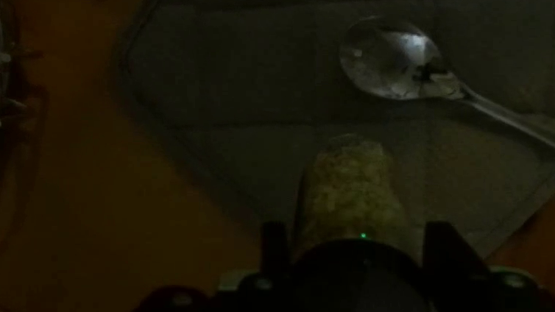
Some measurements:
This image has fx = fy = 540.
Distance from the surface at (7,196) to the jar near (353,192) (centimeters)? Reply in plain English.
~20.1cm
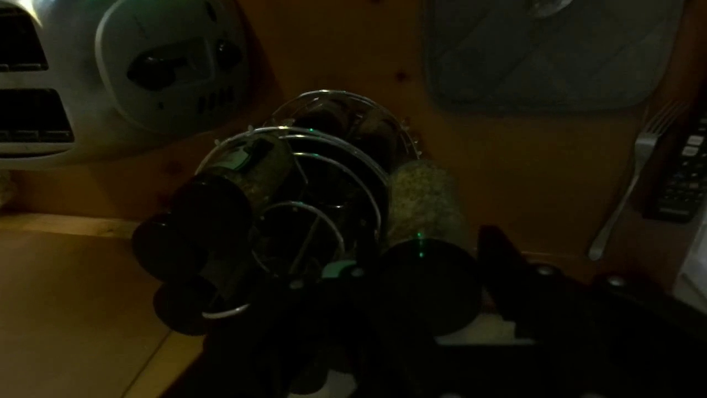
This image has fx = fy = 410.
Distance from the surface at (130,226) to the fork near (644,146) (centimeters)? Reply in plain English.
~61.0cm
